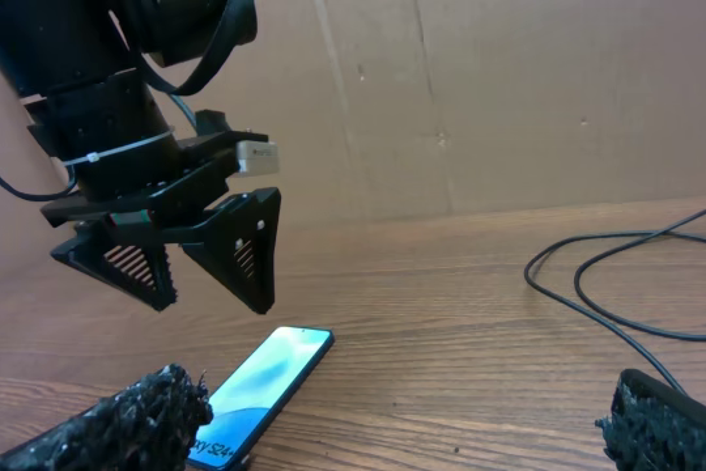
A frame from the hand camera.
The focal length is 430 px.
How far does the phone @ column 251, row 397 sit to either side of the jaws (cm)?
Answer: left by 13.8
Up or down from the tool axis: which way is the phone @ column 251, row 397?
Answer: down
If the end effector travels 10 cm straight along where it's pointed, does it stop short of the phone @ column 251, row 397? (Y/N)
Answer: Y.
